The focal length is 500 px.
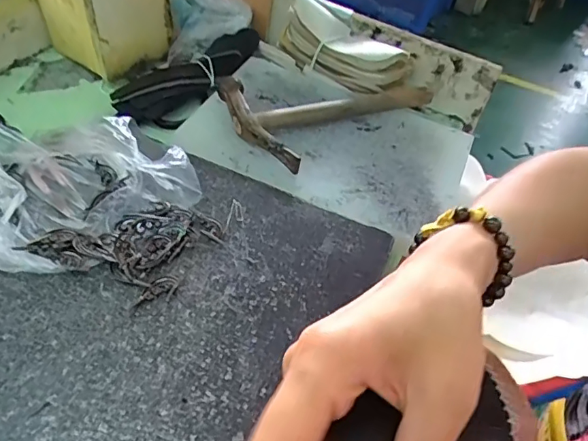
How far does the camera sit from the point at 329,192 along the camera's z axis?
1.614ft

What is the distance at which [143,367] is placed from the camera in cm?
35.7

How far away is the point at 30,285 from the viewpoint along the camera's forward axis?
0.388 meters

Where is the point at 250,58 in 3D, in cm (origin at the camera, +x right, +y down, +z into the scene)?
(-5.5, -20.6, 63.4)

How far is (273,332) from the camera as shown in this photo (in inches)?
15.14

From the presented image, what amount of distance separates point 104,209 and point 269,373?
20.4cm

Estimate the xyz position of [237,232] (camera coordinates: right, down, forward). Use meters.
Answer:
(-0.050, 0.011, 0.444)

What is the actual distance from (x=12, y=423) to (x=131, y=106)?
0.337 metres

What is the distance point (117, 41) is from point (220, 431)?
1.451 ft

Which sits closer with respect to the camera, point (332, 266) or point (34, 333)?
point (34, 333)

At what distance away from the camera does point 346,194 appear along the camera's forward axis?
1.627 ft

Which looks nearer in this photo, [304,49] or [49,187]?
[49,187]

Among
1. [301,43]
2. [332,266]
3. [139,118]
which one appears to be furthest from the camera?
[301,43]

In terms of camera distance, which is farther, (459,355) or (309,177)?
(309,177)

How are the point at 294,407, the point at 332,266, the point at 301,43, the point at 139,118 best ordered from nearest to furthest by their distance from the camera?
the point at 294,407 < the point at 332,266 < the point at 139,118 < the point at 301,43

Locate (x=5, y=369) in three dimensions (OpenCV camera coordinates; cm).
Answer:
(-19.6, 10.2, 34.5)

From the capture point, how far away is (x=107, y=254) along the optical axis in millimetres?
407

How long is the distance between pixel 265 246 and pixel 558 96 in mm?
2461

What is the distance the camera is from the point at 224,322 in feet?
1.266

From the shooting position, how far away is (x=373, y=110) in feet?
1.949

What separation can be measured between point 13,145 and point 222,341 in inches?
10.19

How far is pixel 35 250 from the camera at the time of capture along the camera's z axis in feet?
1.310

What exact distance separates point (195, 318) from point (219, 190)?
13.7cm
